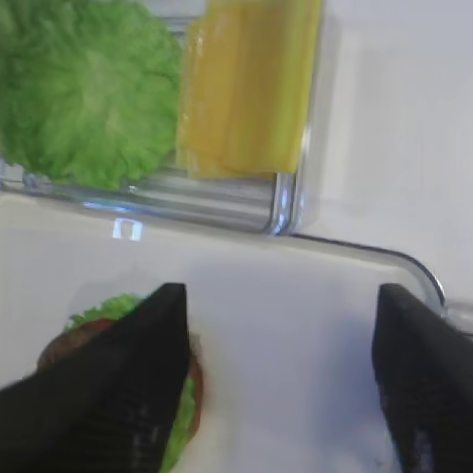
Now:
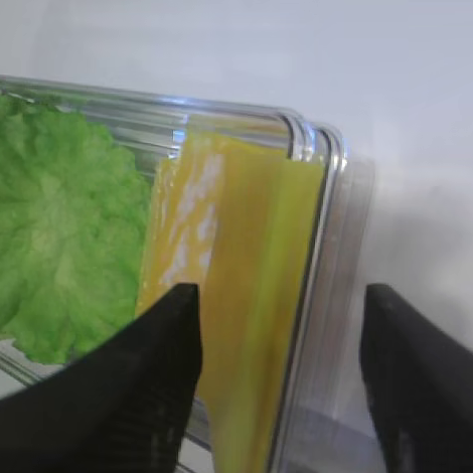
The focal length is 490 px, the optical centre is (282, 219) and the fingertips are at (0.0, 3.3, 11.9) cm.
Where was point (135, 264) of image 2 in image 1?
[171, 105]
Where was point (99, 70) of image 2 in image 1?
out of view
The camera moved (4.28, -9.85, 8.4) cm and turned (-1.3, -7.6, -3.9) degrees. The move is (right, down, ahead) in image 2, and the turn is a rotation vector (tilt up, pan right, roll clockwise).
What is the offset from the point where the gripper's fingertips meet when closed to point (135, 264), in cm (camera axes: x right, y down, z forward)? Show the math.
In image 1: (171, 105)
Lens distortion: small
With the camera's turn undone = (171, 105) rotated by (1.3, 7.6, 3.9) degrees = (245, 91)
Parallax in y = 91 - 264 = -173 px
Pixels from centre = 91 - 219 = -128 px
Depth = (focal length × move down - pixels from centre × move ahead) / parallax = (490 × (-9.85) - (-128) × 8.4) / (-173) = (-4826.5 - (-1075.2)) / (-173) = -3751.3 / (-173) = 21.7 cm
Right of the camera = (x - centre x) × depth / focal length = (135 - 282) × 21.7 / 490 = -6.5 cm
Down from the camera = (y - centre y) × depth / focal length = (264 - 219) × 21.7 / 490 = 2.0 cm
Offset = (right, down, depth) - fingertips = (-6.5, 2.0, 21.7) - (0.0, 3.3, 11.9) = (-6.5, -1.3, 9.8) cm
Between the fingers? no
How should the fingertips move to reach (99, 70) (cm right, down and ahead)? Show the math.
In image 1: out of view, so can't triangulate
Estimated depth ≈ 27.4 cm
Right of the camera = (x - centre x) × depth / focal length = (99 - 282) × 27.4 / 490 = -10.2 cm
Down from the camera = (y - centre y) × depth / focal length = (70 - 219) × 27.4 / 490 = -8.3 cm
Offset = (right, down, depth) - fingertips = (-10.2, -8.3, 27.4) - (0.0, 3.3, 11.9) = (-10.2, -11.6, 15.5) cm
Between the fingers? no
